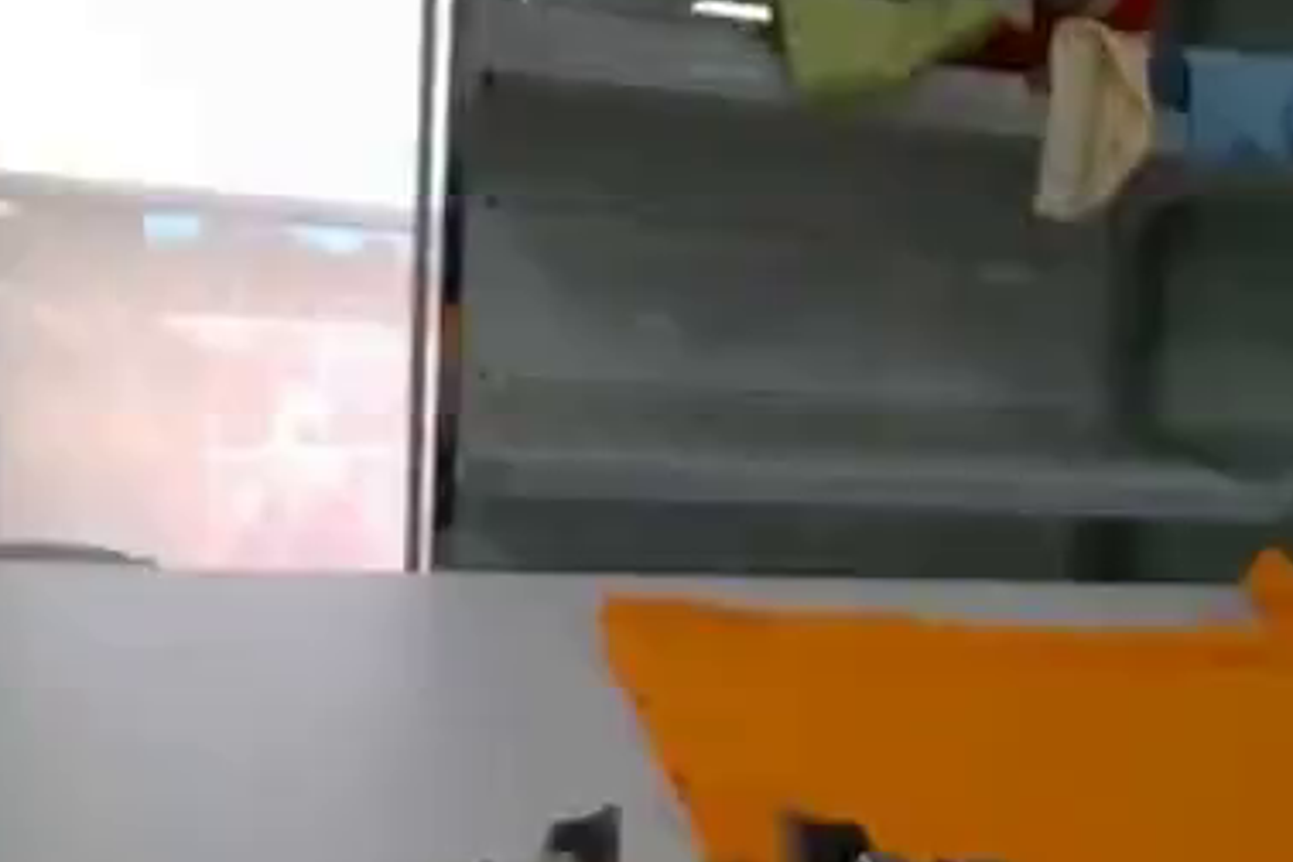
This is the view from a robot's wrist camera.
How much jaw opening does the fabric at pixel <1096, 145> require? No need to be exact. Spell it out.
Ten centimetres
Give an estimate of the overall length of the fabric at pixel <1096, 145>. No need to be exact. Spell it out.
Sixteen centimetres
